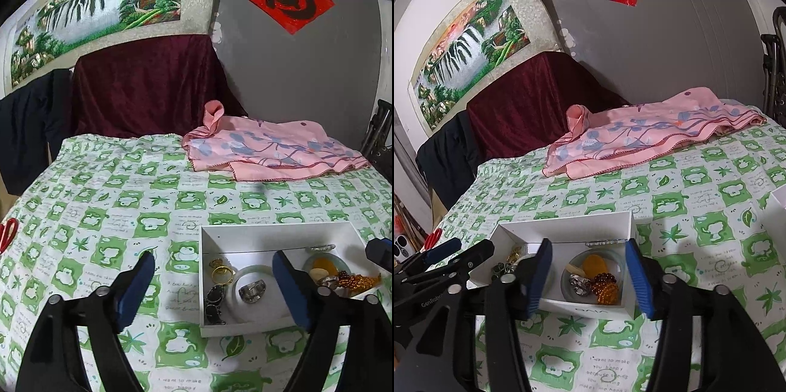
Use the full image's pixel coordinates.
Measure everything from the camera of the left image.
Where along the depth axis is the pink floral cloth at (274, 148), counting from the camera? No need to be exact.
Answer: 38 cm
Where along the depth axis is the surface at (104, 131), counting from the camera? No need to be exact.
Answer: 48 cm
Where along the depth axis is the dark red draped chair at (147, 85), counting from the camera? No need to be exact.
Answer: 41 cm
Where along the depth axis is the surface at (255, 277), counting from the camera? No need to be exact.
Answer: 16 cm
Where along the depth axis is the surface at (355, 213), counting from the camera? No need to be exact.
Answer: 23 cm
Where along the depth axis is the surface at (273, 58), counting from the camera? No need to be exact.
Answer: 49 cm
